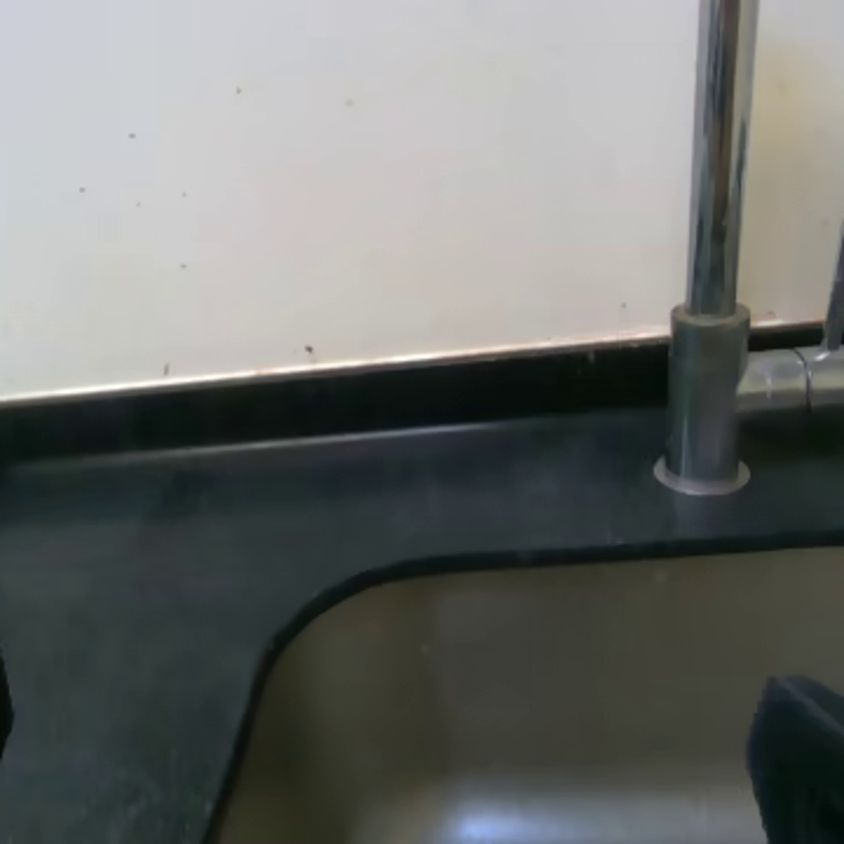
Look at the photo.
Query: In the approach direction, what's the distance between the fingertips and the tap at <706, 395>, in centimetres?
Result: 26.7 cm
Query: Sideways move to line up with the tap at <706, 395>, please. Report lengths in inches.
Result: 5.6 in right
